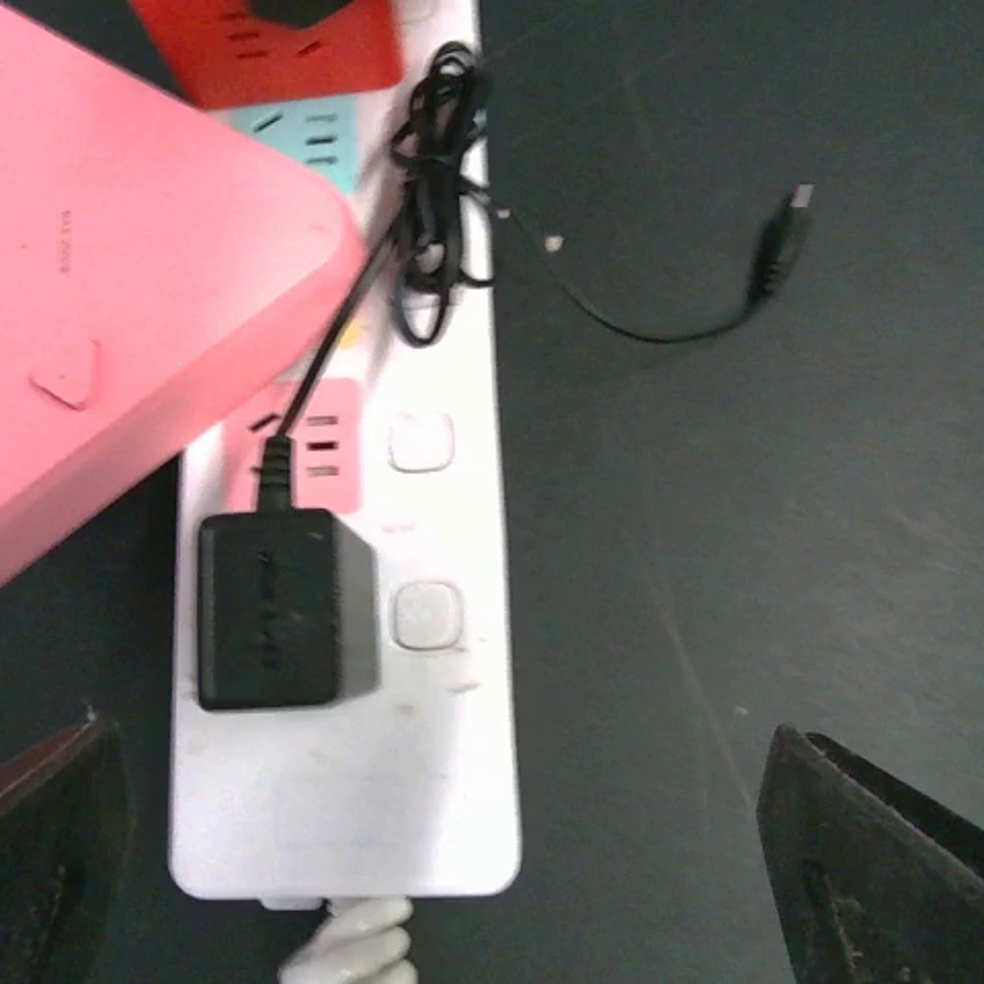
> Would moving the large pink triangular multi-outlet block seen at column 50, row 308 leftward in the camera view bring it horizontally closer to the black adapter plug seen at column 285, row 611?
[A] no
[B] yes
A
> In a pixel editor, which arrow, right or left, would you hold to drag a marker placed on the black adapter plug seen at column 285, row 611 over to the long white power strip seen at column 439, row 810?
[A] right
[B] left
A
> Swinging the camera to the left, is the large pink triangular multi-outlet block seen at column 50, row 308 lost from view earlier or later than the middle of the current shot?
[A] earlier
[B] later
B
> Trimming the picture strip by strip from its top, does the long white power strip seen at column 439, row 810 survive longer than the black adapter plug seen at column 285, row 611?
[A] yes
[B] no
A
